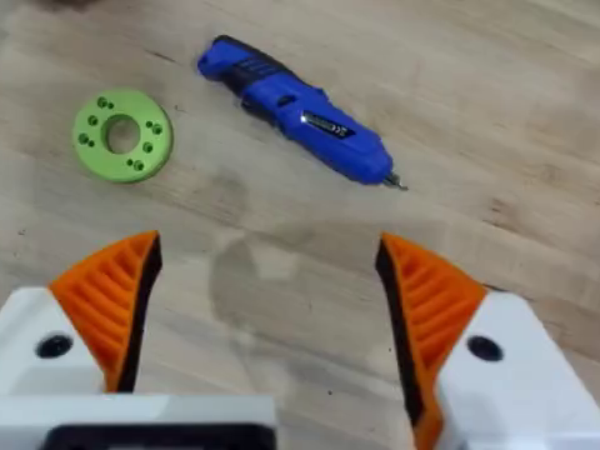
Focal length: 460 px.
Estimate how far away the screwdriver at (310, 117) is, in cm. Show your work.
Actual size ≈ 21.8 cm
Opposite edges: (207, 47), (398, 178)
Size in the image = sqrt((398 - 207)^2 + (178 - 47)^2) = 232 px
Distance = focal length * actual size / size in the image = 460 * 21.8 / 232 = 43.2 cm
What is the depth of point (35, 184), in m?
0.440
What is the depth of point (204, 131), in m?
0.445
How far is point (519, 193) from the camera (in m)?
0.448
